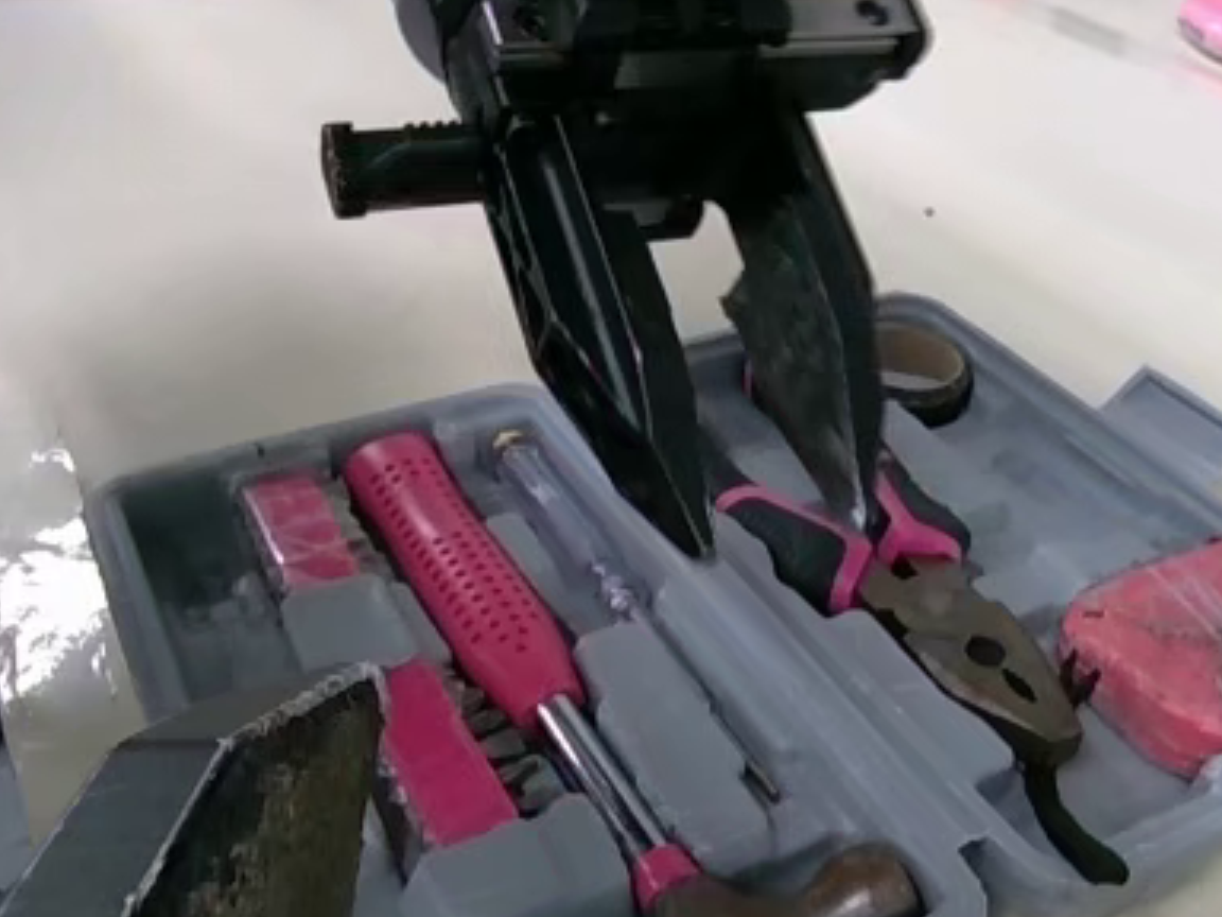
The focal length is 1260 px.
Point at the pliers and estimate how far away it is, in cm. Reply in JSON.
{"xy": [905, 571], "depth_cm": 28.8}
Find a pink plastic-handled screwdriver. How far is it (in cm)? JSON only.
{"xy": [504, 635], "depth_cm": 26.3}
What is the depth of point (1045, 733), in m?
0.25
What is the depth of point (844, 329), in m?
0.20
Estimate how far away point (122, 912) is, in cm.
6.2
